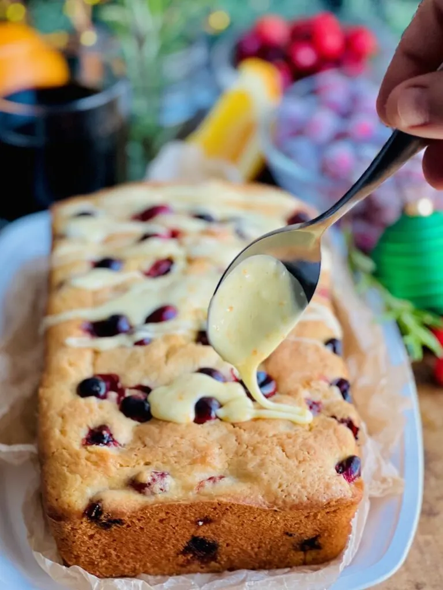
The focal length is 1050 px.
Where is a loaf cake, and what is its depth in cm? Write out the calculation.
Pixel: (159, 343)
Edge pixels: (124, 187), (233, 567)
Span in the image = √((233 − 124)² + (567 − 187)²) = 395 px
Real span ≈ 15.4 cm
Distance = focal length × real span ÷ span in the image = 1050 × 15.4 ÷ 395 = 40.9 cm
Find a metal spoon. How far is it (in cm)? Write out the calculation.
Pixel: (312, 232)
Edge pixels: (214, 292), (421, 139)
Span in the image = √((421 − 214)² + (292 − 139)²) = 257 px
Real span ≈ 9.9 cm
Distance = focal length × real span ÷ span in the image = 1050 × 9.9 ÷ 257 = 40.4 cm
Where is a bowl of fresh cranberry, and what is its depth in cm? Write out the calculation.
Pixel: (304, 47)
Edge pixels: (212, 54), (393, 44)
Span in the image = √((393 − 212)² + (54 − 44)²) = 181 px
Real span ≈ 12.0 cm
Distance = focal length × real span ÷ span in the image = 1050 × 12.0 ÷ 181 = 69.6 cm
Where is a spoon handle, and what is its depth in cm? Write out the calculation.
Pixel: (374, 174)
Edge pixels: (315, 224), (416, 137)
Span in the image = √((416 − 315)² + (224 − 137)²) = 133 px
Real span ≈ 4.8 cm
Distance = focal length × real span ÷ span in the image = 1050 × 4.8 ÷ 133 = 37.9 cm
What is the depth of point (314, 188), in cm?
58.4
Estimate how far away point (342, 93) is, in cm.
62.6
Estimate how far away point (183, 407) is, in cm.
40.4
